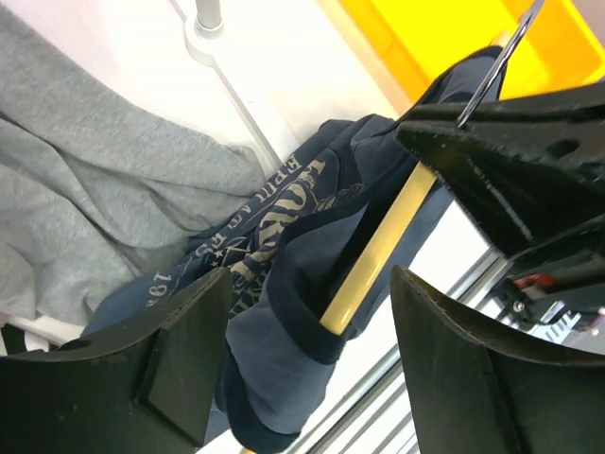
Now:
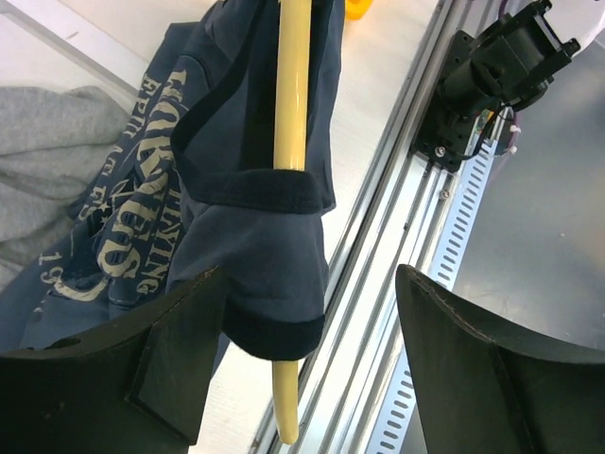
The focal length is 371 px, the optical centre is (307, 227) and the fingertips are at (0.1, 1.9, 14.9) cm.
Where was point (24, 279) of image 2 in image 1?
[138, 285]
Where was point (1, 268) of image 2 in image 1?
[125, 268]
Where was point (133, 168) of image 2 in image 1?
[253, 229]
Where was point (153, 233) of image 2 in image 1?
[245, 289]
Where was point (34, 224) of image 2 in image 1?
[161, 242]
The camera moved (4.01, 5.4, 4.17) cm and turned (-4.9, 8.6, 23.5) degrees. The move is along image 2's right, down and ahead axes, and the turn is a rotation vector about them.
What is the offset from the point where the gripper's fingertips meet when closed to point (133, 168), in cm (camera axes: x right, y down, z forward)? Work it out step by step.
Same point in image 1: (253, 229)
Lens distortion: small
Corrected for the turn = (253, 229) rotated by (4.9, -8.6, -23.5) degrees = (195, 231)
Disparity in y = 231 - 168 = 63 px
Pixels from centre = 231 - 227 = 4 px
Depth = (focal length * move down - pixels from centre * move ahead) / disparity = (371 * 5.4 - 4 * 4.17) / 63 = (2003.4 - 16.68) / 63 = 1986.72 / 63 = 31.5 cm
Right of the camera = (x - centre x) * depth / focal length = (133 - 307) * 31.5 / 371 = -14.8 cm
Down from the camera = (y - centre y) * depth / focal length = (168 - 227) * 31.5 / 371 = -5.0 cm
From the fingertips = (right, down, depth) - fingertips = (-14.8, -5.0, 31.5) - (0.1, 1.9, 14.9) = (-14.9, -6.9, 16.6) cm
Between the fingers? no
